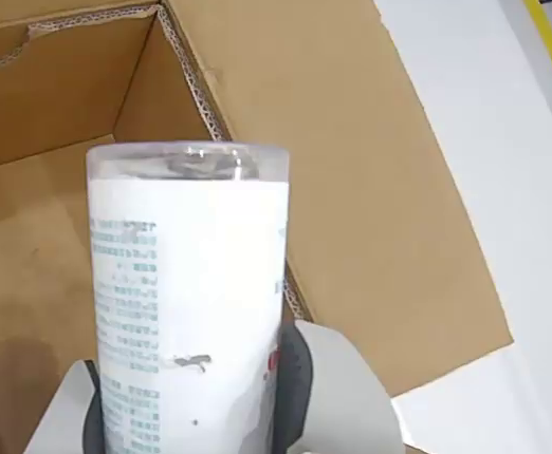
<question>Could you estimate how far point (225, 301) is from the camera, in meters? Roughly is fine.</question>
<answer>About 0.09 m from the camera.</answer>
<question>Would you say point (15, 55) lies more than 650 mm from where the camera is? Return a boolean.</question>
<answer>false</answer>
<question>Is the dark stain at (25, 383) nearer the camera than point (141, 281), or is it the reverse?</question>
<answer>Point (141, 281) is in front.</answer>
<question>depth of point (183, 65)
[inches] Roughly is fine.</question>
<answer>The depth is 14 in.</answer>
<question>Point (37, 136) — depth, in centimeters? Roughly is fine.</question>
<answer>The camera is 41 cm from point (37, 136).</answer>
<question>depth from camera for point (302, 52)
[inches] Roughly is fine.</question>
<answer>Point (302, 52) sits about 14 in away.</answer>
